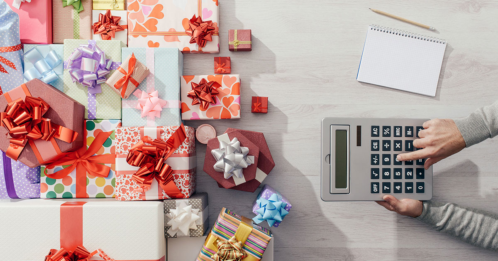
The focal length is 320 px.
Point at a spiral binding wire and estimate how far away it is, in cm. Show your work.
Location: (406, 33)
Edge pixels: (370, 26), (445, 42)
Span in the image = √((445 − 370)² + (42 − 26)²) = 77 px
True span ≈ 22.1 cm
Depth = focal length × true span ÷ span in the image = 320 × 22.1 ÷ 77 = 91.8 cm
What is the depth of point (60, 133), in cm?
77.0
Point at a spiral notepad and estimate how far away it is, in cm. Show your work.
Location: (401, 60)
Edge pixels: (363, 53), (440, 67)
Span in the image = √((440 − 363)² + (67 − 53)²) = 78 px
True span ≈ 22.3 cm
Depth = focal length × true span ÷ span in the image = 320 × 22.3 ÷ 78 = 91.5 cm
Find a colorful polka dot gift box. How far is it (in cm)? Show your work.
Location: (84, 166)
Edge pixels: (52, 198), (120, 121)
Span in the image = √((120 − 52)² + (198 − 121)²) = 103 px
True span ≈ 26.6 cm
Depth = focal length × true span ÷ span in the image = 320 × 26.6 ÷ 103 = 82.6 cm
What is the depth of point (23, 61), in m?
0.837
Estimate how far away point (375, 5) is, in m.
0.934
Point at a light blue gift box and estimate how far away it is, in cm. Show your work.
Location: (159, 82)
Edge pixels: (151, 125), (161, 48)
Span in the image = √((161 − 151)² + (125 − 48)²) = 78 px
True span ≈ 20.2 cm
Depth = focal length × true span ÷ span in the image = 320 × 20.2 ÷ 78 = 82.9 cm
